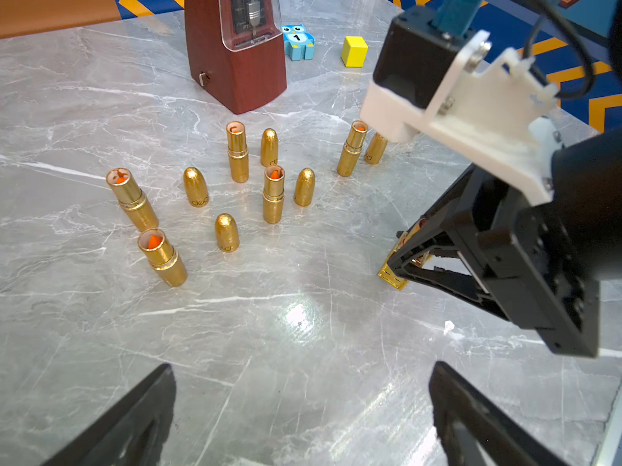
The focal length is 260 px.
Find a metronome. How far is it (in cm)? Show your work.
Pixel: (238, 81)
Edges: (188, 59), (283, 51)
Apparent size = sqrt((283 - 188)^2 + (59 - 51)^2) = 95 px
Actual size ≈ 11.9 cm
Distance = focal length * actual size / apparent size = 260 * 11.9 / 95 = 32.6 cm
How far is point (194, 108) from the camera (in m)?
0.323
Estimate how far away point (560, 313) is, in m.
0.110
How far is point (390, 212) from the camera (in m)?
0.281
